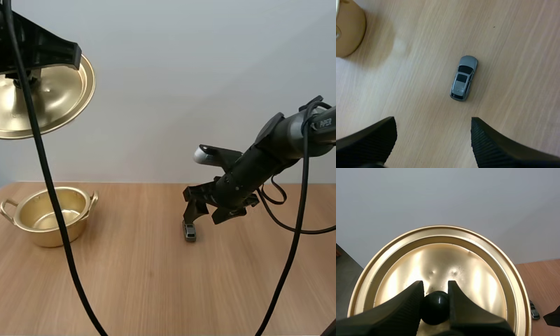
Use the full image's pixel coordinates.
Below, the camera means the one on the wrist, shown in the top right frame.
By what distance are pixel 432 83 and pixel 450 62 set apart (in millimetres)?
46

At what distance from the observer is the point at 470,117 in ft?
0.651

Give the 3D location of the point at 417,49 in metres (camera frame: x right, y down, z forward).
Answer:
(-0.056, -0.064, 0.243)

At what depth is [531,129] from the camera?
0.560 feet

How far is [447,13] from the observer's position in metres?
0.230

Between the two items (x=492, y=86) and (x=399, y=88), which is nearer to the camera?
(x=492, y=86)

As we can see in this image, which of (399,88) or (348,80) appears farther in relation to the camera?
(348,80)

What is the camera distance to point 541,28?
179 mm

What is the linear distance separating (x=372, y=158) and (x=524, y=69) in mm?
190

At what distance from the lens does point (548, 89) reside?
0.554 feet

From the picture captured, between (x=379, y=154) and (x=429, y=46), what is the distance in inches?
7.34

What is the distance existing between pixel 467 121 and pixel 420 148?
92 mm

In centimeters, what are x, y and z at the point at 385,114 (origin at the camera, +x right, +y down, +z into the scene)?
(-11.8, 5.5, 25.2)

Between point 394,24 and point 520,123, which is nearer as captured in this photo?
point 520,123

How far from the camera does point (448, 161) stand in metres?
0.203

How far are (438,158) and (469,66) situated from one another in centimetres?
14.8

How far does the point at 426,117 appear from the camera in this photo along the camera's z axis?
223mm

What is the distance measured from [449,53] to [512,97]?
116mm

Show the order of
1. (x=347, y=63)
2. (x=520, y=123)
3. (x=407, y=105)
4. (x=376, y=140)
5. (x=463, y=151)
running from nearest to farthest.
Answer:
(x=376, y=140) < (x=520, y=123) < (x=463, y=151) < (x=407, y=105) < (x=347, y=63)

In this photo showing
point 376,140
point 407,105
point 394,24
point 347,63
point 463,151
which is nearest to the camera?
point 376,140

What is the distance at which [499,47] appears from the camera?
195 millimetres

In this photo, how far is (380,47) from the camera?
0.275 m

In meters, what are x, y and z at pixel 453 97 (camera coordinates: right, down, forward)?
(0.007, 0.017, 0.193)
